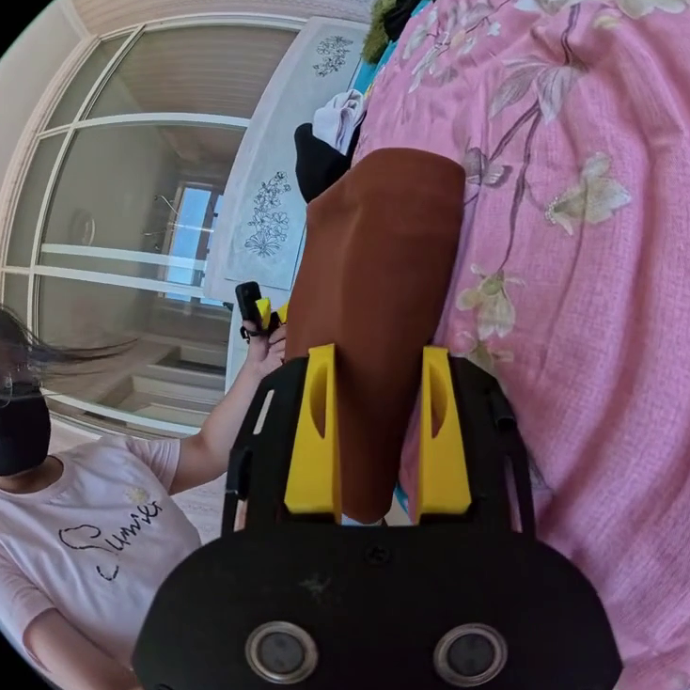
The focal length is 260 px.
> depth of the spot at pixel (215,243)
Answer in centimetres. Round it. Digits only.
133
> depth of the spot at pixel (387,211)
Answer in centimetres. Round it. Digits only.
13
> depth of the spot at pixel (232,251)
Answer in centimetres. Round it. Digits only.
134
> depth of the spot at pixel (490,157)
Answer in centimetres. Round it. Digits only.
13
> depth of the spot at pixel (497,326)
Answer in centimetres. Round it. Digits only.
11
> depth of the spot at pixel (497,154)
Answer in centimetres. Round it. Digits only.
12
